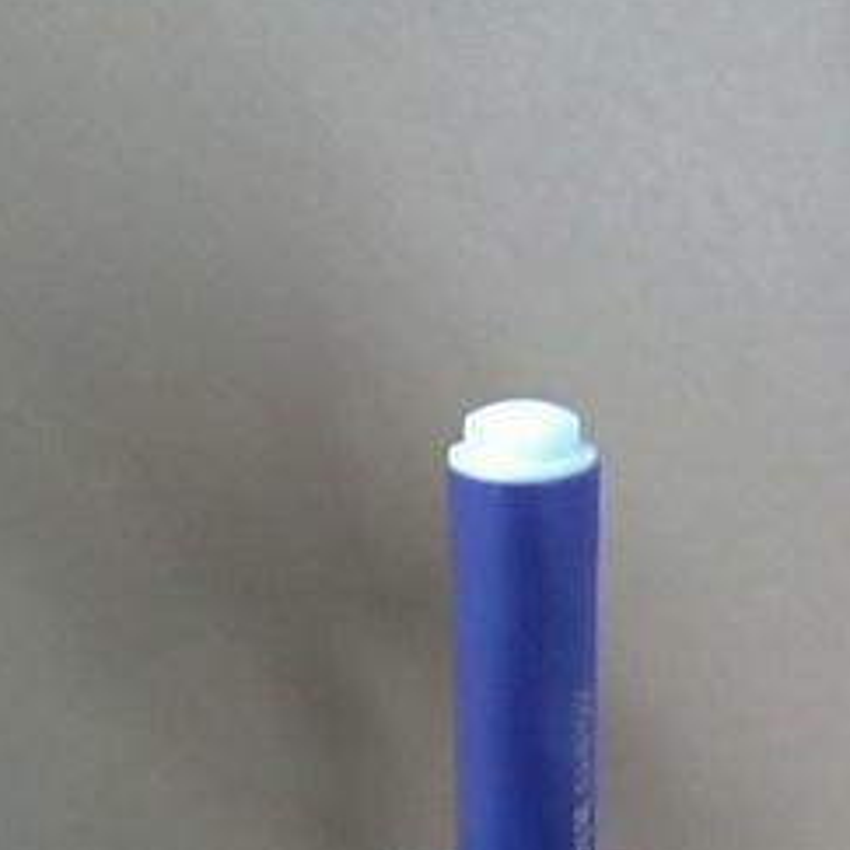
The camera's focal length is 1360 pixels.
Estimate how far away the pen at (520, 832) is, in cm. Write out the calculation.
Actual span ~ 1.5 cm
Edge pixels: (456, 832), (596, 832)
Apparent span = 596 - 456 = 140 px
Depth = focal length * actual span / apparent span = 1360 * 1.5 / 140 = 14.6 cm
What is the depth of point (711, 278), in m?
0.302
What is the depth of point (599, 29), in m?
0.291
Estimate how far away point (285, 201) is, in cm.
29.2
